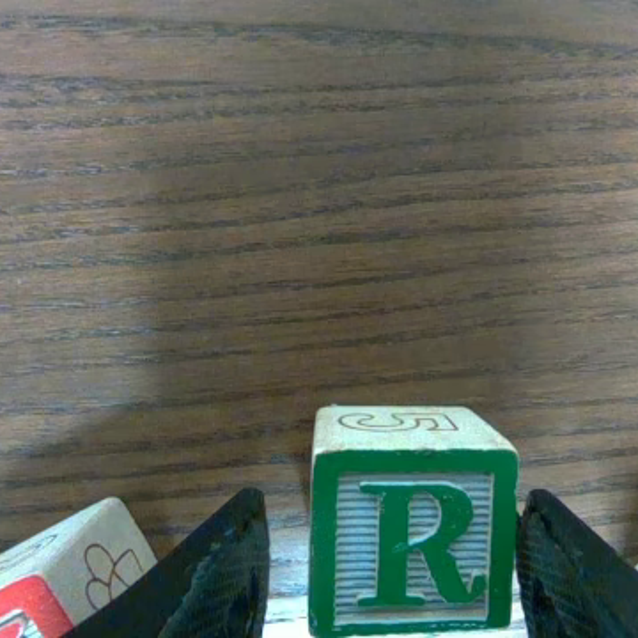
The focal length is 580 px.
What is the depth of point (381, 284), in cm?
11.1
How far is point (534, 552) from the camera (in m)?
0.07
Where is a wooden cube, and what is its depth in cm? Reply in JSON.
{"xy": [413, 516], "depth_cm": 8.0}
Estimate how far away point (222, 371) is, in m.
0.11
